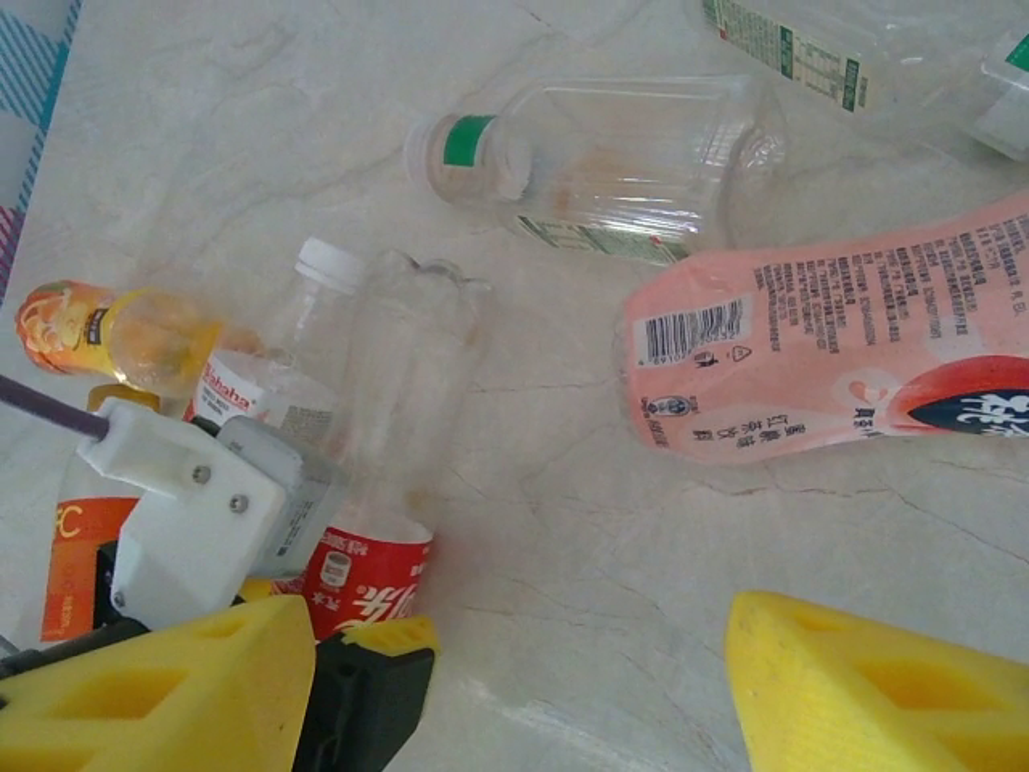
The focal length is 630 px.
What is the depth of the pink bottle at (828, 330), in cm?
18.8
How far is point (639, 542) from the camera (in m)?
0.251
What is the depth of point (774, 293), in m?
0.185
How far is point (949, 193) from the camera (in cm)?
21.6
